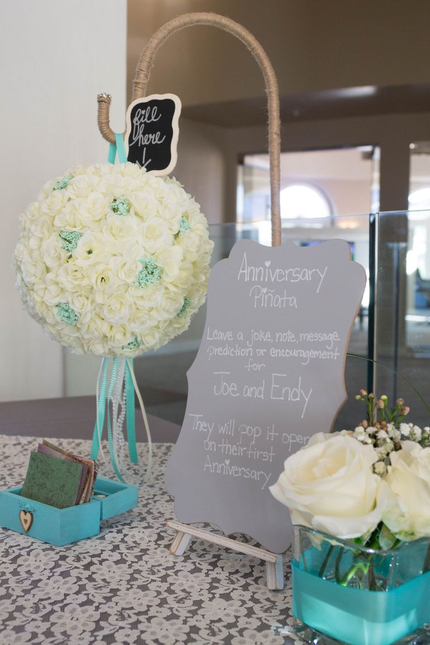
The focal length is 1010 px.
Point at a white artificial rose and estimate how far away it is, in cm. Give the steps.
Pixel: (333, 487)
Edge pixels: (284, 464), (382, 510)
Size in the image = sqrt((382 - 284)^2 + (510 - 464)^2) = 108 px
True size ≈ 10.1 cm
Distance = focal length * true size / size in the image = 1010 * 10.1 / 108 = 94.5 cm
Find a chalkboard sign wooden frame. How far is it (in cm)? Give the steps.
Pixel: (261, 384)
Edge pixels: (210, 538), (305, 247)
Size in the image = sqrt((305 - 210)^2 + (538 - 247)^2) = 306 px
True size ≈ 35.9 cm
Distance = focal length * true size / size in the image = 1010 * 35.9 / 306 = 118.5 cm
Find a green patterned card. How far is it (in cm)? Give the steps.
Pixel: (51, 481)
Edge pixels: (27, 471), (78, 490)
Size in the image = sqrt((78 - 27)^2 + (490 - 471)^2) = 54 px
True size ≈ 6.7 cm
Distance = focal length * true size / size in the image = 1010 * 6.7 / 54 = 125.3 cm
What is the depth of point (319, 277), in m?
1.16
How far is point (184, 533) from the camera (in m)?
1.19
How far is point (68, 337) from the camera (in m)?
1.29
